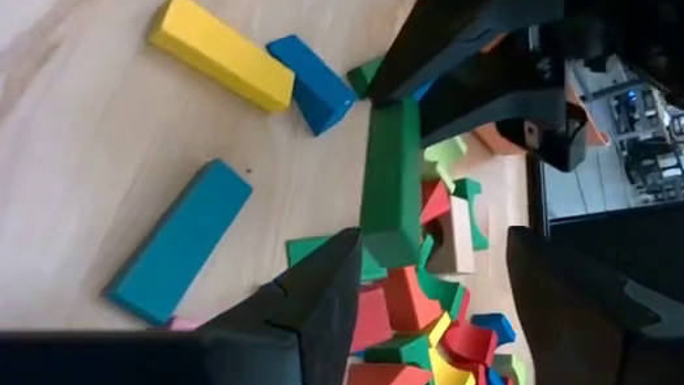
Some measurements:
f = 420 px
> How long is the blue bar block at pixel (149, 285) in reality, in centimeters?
7.3 centimetres
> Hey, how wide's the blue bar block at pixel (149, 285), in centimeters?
2.5 centimetres
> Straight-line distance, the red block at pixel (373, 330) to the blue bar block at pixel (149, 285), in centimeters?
11.4 centimetres
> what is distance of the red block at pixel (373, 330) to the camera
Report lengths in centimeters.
22.7 centimetres
